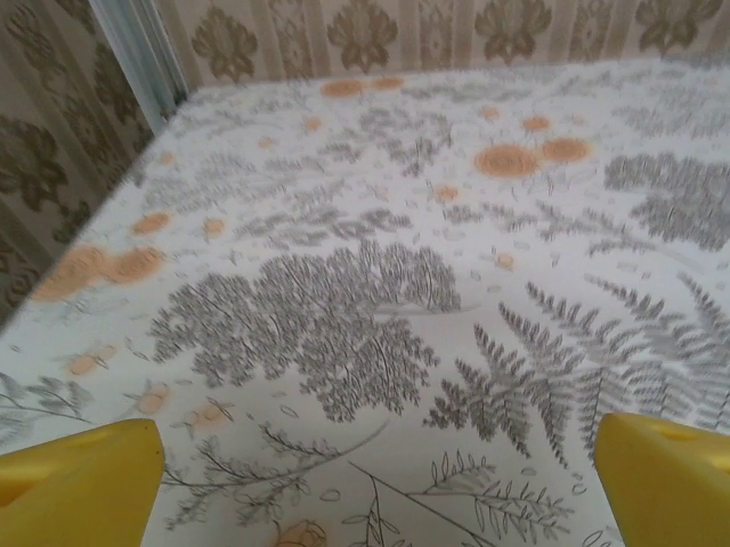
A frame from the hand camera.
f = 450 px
i need the depth for the point at 608,438
I need it in m. Format: JSON

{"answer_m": 0.092}

Tell me the distance from the viewpoint to the point at 137,484. I need it in m. Format: JSON

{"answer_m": 0.086}

Please tell me whether the point at 42,26 or the point at 168,396 is farther from the camera. Format: JSON

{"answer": "point at 42,26"}

How far is the point at 551,429 away from the point at 168,396 (m)? Format: JSON

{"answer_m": 0.162}

What depth does the camera see the point at 22,356 at (m)? Format: JSON

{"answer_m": 0.222}

So how far away from us is the point at 545,271 in this picture (m)? Format: JSON

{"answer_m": 0.224}

how far away is the point at 551,429 from the camera in this shot
I need it in m. Format: JSON

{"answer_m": 0.169}

Can you measure the point at 545,271 to the point at 22,356 (m)? Format: JSON

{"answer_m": 0.268}

